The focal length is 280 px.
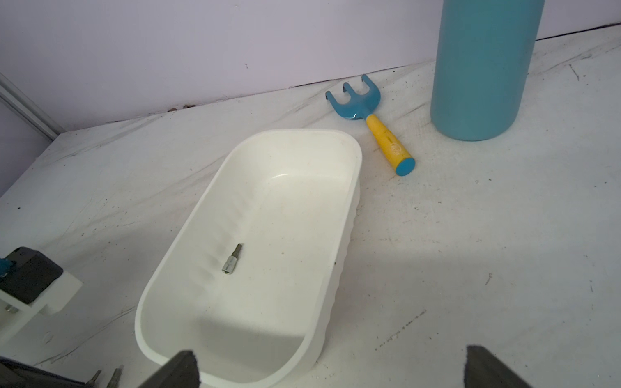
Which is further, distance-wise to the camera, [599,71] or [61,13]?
[61,13]

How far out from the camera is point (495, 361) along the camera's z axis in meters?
0.077

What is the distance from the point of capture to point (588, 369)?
0.178 meters

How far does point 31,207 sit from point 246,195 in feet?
1.491

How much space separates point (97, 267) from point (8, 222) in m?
0.287

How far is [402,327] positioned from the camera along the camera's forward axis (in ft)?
0.753

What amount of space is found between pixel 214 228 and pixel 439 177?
26.3 cm

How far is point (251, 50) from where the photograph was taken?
0.487m

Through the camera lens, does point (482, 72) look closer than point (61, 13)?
Yes

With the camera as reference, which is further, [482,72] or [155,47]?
[155,47]

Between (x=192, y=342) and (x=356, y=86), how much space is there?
0.393 meters

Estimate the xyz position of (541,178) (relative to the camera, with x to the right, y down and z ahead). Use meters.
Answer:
(0.243, -0.015, 0.274)

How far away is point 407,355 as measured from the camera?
21.6 cm

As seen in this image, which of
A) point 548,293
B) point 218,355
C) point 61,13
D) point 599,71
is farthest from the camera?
point 61,13

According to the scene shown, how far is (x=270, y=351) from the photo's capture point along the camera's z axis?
0.248 meters

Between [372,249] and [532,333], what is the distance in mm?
143

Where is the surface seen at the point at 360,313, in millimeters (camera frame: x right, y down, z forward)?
(47, 103, 247)

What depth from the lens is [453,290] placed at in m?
0.236

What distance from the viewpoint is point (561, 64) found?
0.364m

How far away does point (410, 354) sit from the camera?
216 millimetres

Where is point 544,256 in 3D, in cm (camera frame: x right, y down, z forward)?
(20.9, 5.2, 23.0)

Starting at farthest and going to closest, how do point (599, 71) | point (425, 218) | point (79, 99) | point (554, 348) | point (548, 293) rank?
point (79, 99)
point (599, 71)
point (425, 218)
point (548, 293)
point (554, 348)

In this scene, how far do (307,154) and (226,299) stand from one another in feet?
0.588
